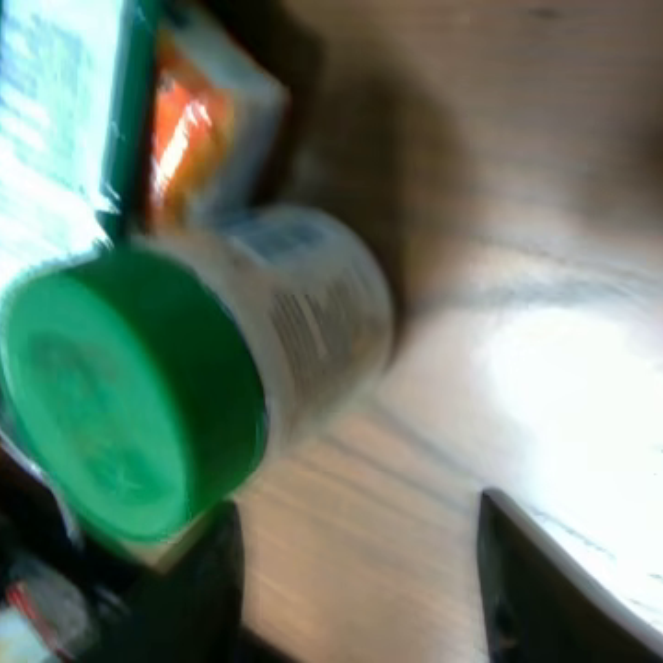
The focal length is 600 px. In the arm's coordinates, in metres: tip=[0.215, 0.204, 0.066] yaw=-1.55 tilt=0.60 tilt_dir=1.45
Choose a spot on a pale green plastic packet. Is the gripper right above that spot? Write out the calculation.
Pale green plastic packet: at (43, 63)
Where the gripper would land: (523, 373)
Gap right in the image ≈ -0.114 m
Gap up in the image ≈ 0.077 m
Image right, in the arm's axes = (cos(yaw), sin(yaw)) = (cos(-1.55), sin(-1.55)) = (0.021, -1.000)
Image up, in the arm's axes = (-sin(yaw), cos(yaw)) = (1.000, 0.021)
Move = gap right * image right + gap up * image up = -0.114 * (0.021, -1.000) + 0.077 * (1.000, 0.021) = (0.075, 0.116) m
New position = tip + move = (0.215, 0.204) + (0.075, 0.116) = (0.290, 0.320) m
Length of the move = sqrt(0.075^2 + 0.116^2) = 0.138 m
Lined up (within 0.02 m)? 0.138 >= 0.02, so no
